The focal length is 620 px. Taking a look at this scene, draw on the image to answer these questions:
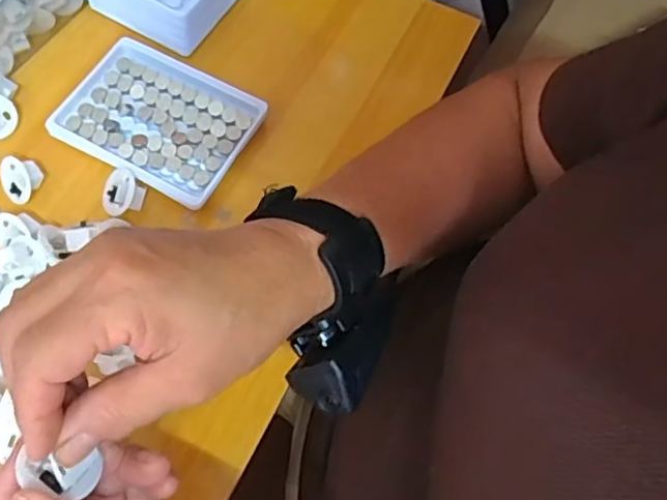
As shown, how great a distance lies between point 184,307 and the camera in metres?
0.221

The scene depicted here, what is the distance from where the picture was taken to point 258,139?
0.454 meters

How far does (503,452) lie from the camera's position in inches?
9.41

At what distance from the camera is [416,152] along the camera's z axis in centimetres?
34.3

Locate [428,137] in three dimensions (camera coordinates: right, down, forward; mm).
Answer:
(52, -65, 351)

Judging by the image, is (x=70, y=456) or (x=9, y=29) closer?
(x=70, y=456)

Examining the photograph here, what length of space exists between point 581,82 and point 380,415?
0.194 meters

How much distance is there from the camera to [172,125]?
425 millimetres

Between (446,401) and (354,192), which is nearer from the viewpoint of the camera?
(446,401)

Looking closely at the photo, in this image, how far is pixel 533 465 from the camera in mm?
228

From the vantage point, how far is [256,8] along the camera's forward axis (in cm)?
49.9

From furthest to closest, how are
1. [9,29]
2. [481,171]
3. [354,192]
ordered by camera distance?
[9,29] → [481,171] → [354,192]

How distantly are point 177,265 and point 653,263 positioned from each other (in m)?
0.163

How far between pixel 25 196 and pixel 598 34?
0.548 metres

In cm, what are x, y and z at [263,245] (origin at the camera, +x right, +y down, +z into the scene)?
(-3.0, -0.2, 25.7)

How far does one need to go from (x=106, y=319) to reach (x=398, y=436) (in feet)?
0.548

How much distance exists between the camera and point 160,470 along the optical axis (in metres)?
0.263

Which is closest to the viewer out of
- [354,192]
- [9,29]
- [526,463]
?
[526,463]

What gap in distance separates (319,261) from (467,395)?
0.264 ft

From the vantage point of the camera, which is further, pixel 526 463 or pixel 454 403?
pixel 454 403

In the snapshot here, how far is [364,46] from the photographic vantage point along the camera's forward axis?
0.508m

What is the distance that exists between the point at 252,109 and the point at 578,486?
0.320 m

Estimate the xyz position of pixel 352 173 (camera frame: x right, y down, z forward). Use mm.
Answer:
(9, -40, 317)
